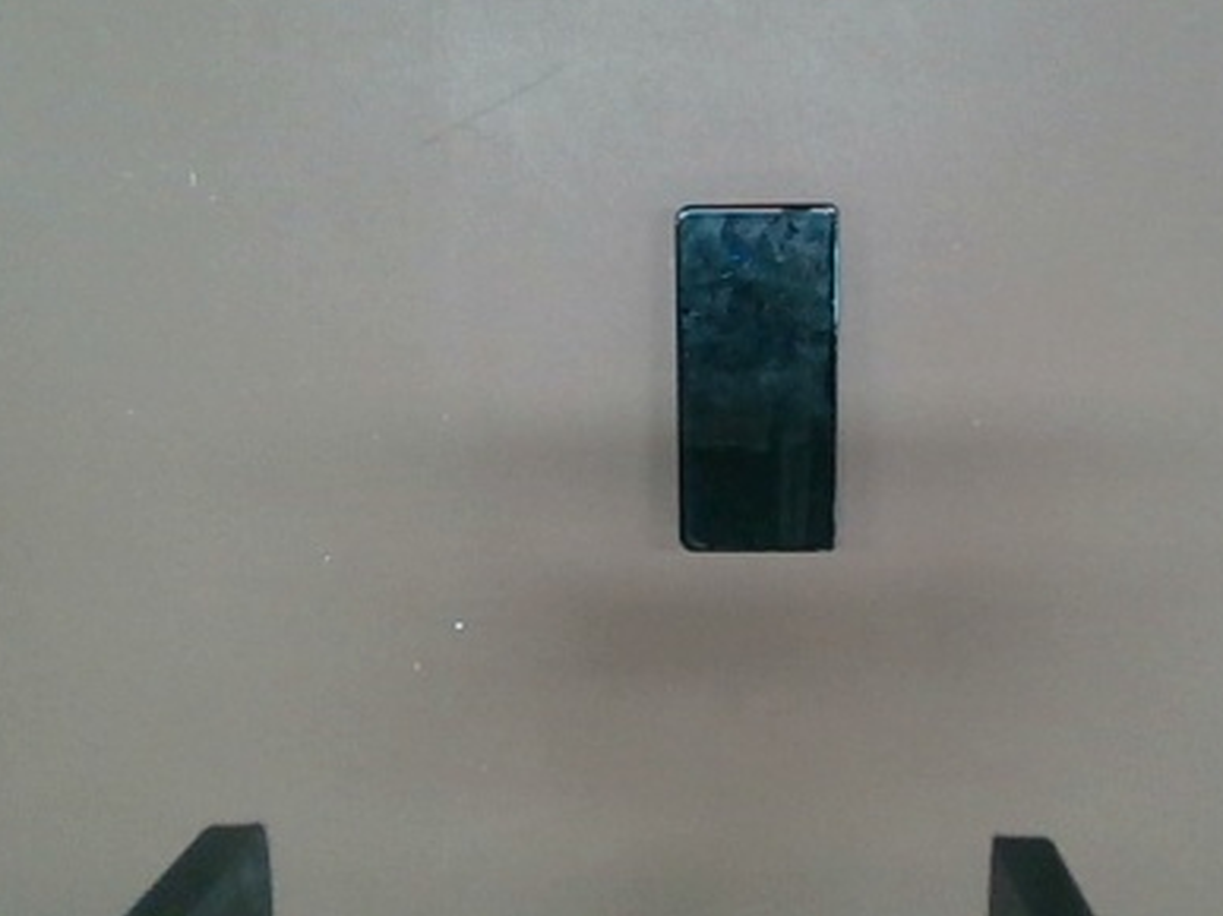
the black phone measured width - 7.0 cm
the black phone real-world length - 15.5 cm
